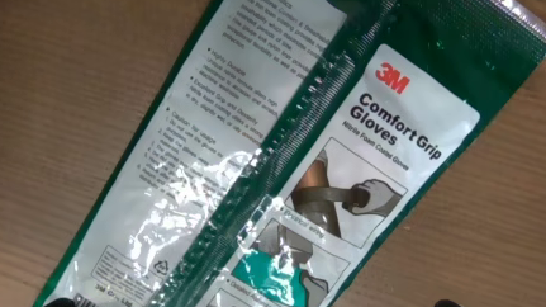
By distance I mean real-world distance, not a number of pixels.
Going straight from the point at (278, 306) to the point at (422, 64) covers 13.5 cm.
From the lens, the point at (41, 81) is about 19.8 cm away.
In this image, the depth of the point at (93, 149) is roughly 20.6 cm.
